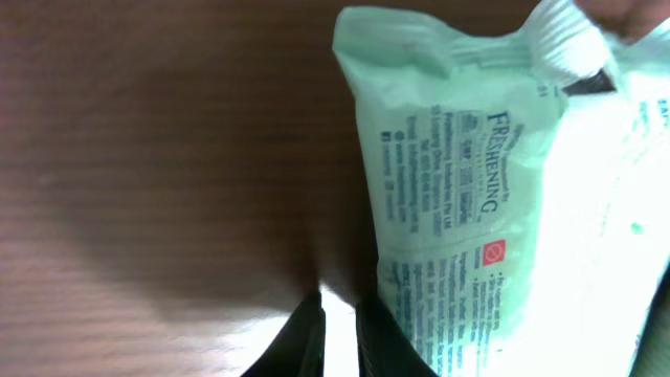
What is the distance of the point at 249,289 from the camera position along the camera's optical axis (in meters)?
0.09

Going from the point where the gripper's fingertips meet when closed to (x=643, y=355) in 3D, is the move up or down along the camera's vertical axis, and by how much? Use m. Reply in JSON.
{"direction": "down", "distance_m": 0.027}

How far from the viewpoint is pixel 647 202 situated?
9.9 centimetres

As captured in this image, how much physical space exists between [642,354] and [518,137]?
0.345ft

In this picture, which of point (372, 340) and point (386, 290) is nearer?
point (372, 340)

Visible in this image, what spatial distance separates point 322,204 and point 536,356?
0.293 ft

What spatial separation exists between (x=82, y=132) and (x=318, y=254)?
0.208ft

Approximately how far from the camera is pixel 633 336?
116 mm

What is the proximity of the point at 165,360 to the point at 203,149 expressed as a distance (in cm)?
6.4

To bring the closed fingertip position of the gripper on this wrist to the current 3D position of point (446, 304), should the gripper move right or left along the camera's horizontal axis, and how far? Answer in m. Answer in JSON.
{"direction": "right", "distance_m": 0.031}

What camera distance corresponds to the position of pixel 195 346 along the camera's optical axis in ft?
0.32

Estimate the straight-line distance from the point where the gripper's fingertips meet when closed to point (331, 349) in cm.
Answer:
1.7

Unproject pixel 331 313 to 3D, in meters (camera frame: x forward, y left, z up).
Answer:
(0.100, 0.002, -0.037)

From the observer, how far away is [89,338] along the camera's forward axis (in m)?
0.09

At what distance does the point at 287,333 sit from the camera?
0.225 feet

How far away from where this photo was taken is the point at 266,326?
0.10 m

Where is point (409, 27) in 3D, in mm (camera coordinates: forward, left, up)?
(77, -17, 37)

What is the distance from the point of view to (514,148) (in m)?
0.08

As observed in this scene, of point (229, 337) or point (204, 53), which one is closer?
point (204, 53)

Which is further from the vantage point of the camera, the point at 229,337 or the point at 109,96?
the point at 229,337

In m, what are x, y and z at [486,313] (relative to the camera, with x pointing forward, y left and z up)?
(0.098, -0.043, -0.036)

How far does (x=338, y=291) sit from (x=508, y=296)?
49 mm

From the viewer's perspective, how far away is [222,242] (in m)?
0.09

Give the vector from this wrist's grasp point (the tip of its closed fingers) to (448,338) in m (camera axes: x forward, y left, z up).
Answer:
(0.003, -0.033, -0.010)

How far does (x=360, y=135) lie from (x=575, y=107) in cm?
5.4
